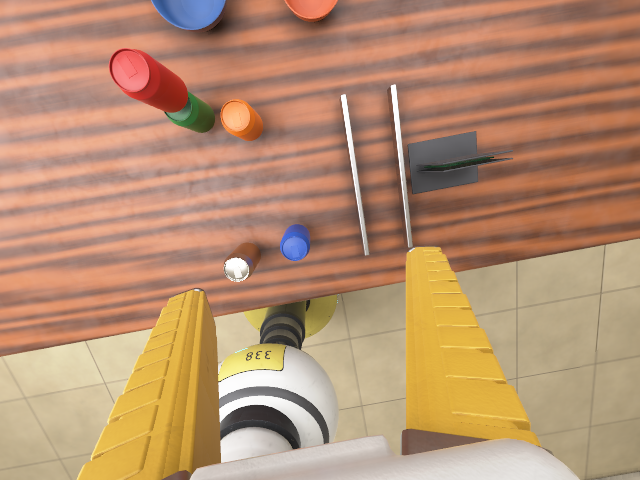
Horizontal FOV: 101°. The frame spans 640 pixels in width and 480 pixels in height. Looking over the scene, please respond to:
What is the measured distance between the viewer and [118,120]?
55.0cm

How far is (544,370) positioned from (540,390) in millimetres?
152

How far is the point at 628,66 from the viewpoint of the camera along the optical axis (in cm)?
55.5

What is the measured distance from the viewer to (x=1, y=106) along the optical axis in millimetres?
538

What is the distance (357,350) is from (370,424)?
571 millimetres

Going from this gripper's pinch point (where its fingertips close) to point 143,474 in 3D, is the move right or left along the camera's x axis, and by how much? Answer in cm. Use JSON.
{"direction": "left", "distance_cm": 3.1}

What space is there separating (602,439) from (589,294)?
1.158 m

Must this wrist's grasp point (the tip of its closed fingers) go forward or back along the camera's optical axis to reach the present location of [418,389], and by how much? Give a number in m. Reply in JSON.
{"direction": "back", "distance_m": 0.100}

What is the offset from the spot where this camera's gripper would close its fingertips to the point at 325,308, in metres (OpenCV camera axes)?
(0.032, 0.287, 1.068)

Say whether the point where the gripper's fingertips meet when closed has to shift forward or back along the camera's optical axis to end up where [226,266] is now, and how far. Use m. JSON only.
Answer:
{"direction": "forward", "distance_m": 0.357}

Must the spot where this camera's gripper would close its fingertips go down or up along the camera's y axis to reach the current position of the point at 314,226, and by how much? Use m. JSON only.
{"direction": "up", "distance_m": 0.061}

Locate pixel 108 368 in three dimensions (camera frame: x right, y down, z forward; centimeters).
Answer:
(-125.6, 76.3, 158.4)

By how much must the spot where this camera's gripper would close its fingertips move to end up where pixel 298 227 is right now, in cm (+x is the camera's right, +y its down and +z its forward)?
(-3.9, -5.6, 40.3)

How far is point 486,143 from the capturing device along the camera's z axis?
584 mm

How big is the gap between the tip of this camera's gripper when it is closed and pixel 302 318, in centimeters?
86.9

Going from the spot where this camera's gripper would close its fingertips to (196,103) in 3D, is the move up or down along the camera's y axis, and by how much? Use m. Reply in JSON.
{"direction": "up", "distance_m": 0.265}

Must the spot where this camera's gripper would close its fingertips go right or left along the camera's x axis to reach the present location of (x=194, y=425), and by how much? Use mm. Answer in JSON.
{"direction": "left", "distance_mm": 26}

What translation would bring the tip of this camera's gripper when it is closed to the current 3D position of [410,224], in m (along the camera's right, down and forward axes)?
(0.208, -0.064, 0.428)

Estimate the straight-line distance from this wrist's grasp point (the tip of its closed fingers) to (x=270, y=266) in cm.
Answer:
48.7

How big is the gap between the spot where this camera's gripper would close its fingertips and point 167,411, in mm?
101
